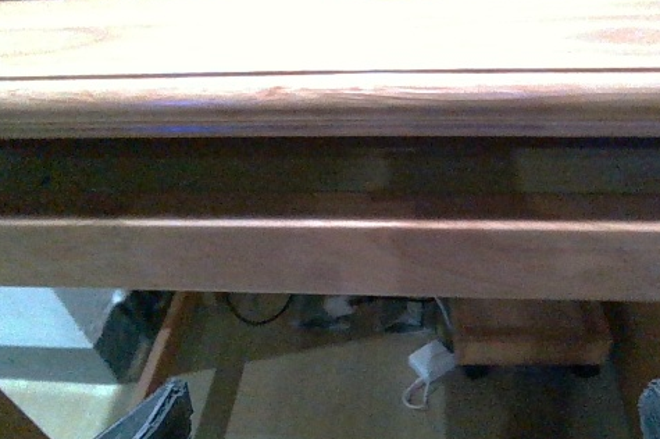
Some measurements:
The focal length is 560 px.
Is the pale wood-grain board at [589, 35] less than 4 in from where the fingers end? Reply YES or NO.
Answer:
NO.
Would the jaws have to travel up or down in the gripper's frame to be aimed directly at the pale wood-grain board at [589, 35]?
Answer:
Up.
